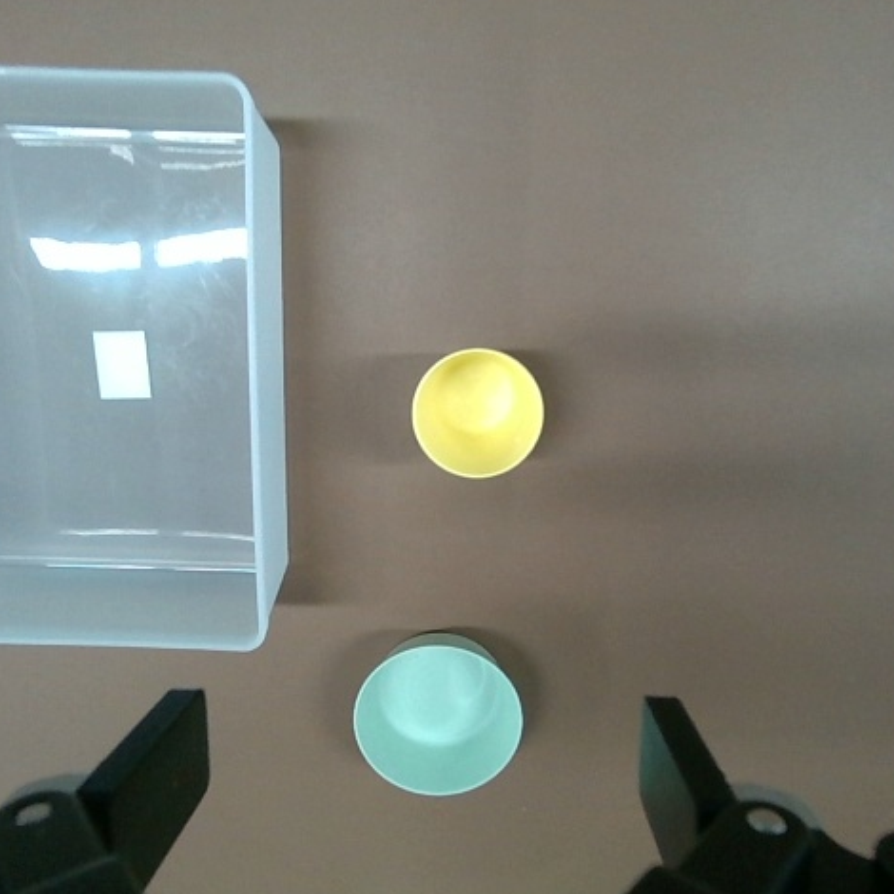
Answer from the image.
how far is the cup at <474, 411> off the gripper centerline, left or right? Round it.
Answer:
Right 1 cm.
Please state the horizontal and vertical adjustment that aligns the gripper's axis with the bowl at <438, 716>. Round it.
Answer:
Left 2 cm, then down 17 cm.
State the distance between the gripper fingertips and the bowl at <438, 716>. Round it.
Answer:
Around 43 cm.
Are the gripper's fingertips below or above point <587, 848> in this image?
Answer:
Above.
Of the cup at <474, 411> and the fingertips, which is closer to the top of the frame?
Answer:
The cup at <474, 411>.
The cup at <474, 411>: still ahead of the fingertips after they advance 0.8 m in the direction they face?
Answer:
No.
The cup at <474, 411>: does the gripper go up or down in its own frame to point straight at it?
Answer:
Up.
